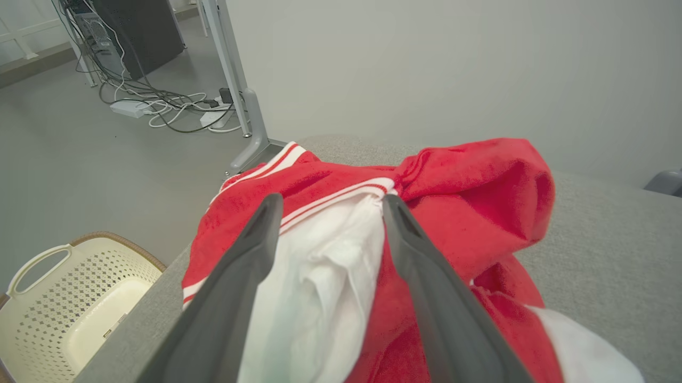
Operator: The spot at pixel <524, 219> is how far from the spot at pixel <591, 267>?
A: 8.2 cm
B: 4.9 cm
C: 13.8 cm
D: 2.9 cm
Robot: C
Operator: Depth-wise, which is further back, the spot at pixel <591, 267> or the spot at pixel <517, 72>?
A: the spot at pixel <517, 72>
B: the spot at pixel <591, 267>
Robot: A
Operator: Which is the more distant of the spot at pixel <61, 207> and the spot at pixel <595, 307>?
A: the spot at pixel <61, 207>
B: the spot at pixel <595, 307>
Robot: A
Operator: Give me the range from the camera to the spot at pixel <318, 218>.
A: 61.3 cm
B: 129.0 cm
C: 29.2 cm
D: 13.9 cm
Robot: D
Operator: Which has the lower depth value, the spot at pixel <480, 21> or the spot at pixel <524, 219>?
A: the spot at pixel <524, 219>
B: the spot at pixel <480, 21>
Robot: A
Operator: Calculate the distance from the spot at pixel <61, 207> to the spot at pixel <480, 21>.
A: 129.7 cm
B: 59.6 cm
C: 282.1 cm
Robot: A
